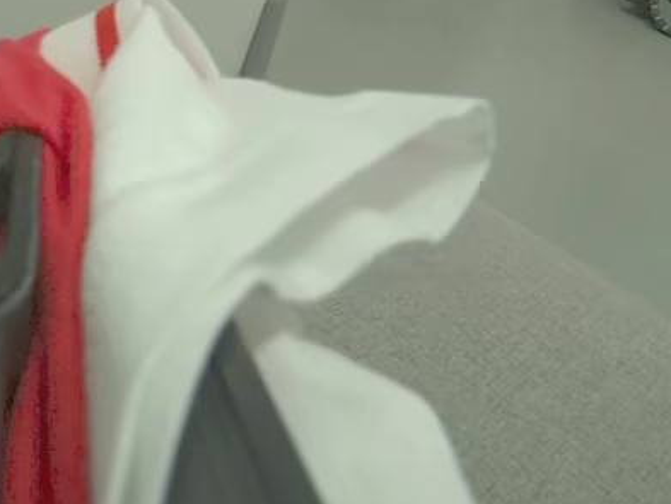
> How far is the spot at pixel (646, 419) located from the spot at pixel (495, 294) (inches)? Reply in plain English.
The distance of the spot at pixel (646, 419) from the spot at pixel (495, 294) is about 3.2 in.
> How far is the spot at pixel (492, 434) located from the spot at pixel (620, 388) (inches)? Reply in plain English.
The distance of the spot at pixel (492, 434) from the spot at pixel (620, 388) is about 4.1 in.
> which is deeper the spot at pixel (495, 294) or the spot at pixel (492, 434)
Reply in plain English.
Between the spot at pixel (495, 294) and the spot at pixel (492, 434), the object deeper in the scene is the spot at pixel (495, 294).
